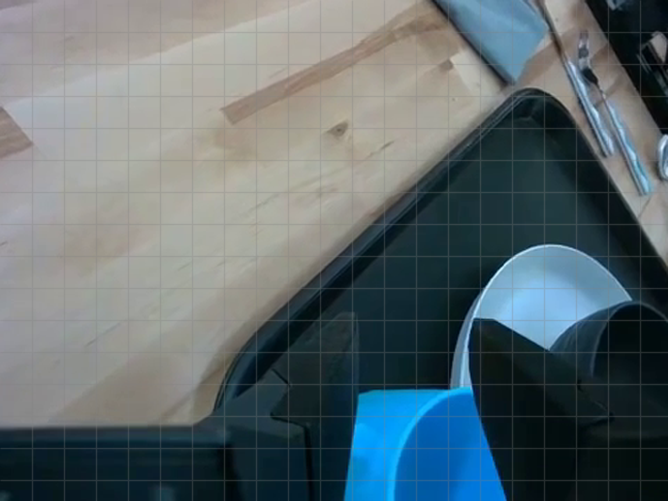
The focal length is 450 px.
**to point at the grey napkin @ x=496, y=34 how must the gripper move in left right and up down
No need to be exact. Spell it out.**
Right: eleven centimetres; up: eleven centimetres

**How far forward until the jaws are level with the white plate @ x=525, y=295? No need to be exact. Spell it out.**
Twenty-five centimetres

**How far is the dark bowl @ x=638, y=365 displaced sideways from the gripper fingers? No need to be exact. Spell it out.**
Right: twenty centimetres

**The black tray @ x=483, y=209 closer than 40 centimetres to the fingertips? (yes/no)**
Yes

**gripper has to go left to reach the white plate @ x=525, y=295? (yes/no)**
No

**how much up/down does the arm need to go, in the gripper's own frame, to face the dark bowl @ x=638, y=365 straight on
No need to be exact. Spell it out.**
Down: fifteen centimetres

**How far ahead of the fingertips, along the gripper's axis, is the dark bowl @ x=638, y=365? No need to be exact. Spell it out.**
Twenty-one centimetres

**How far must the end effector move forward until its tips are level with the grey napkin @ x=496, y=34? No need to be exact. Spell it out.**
Forty centimetres

